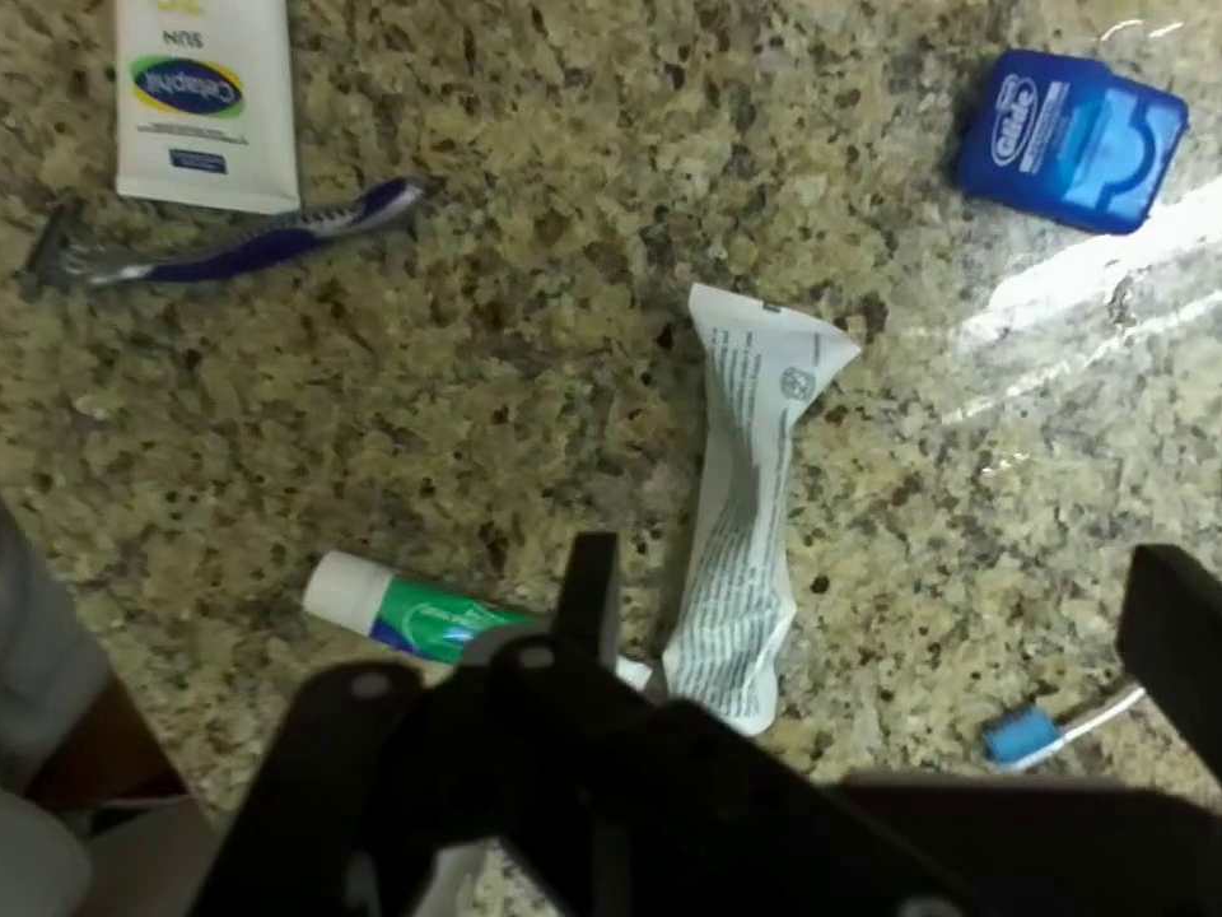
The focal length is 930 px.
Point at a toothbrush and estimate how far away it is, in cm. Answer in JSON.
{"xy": [1027, 736], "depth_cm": 32.5}
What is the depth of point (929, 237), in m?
0.29
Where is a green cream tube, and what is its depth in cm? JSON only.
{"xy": [387, 606], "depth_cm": 31.4}
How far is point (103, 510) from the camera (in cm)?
34.0
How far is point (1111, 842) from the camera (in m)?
0.09
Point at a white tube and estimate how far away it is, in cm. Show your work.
Pixel: (201, 74)
Endpoints: (117, 106), (291, 105)
Size in pixels = √((291 - 117)² + (106 - 105)²) = 174 px
Real size ≈ 5.8 cm
Depth = focal length · real size / size in pixels = 930 · 5.8 / 174 = 31.0 cm
